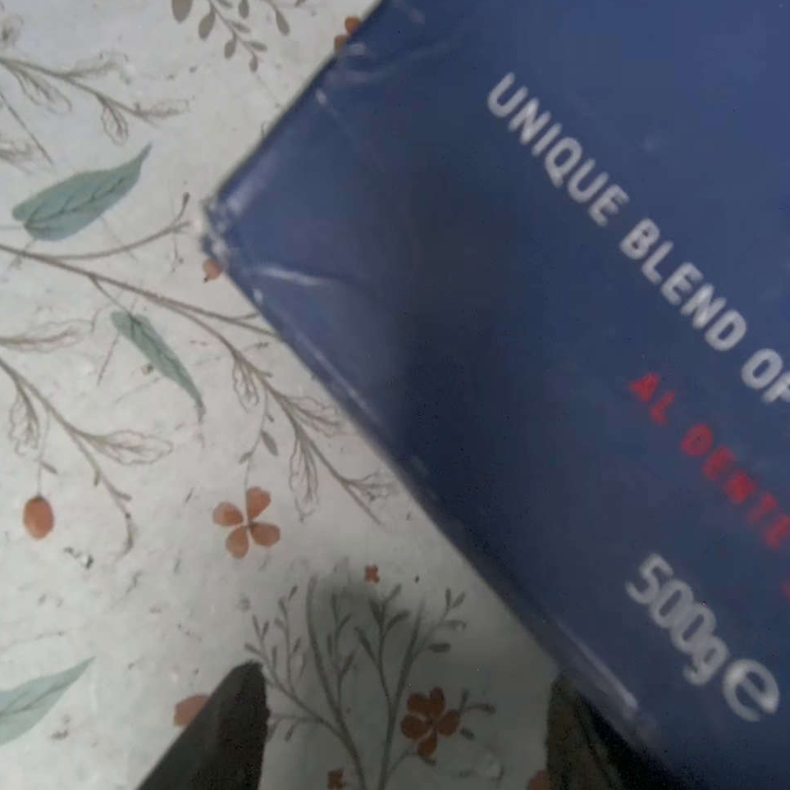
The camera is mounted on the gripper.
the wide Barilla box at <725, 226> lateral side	right
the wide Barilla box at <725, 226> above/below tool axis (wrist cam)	up 7.3 cm
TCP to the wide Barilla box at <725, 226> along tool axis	1.1 cm
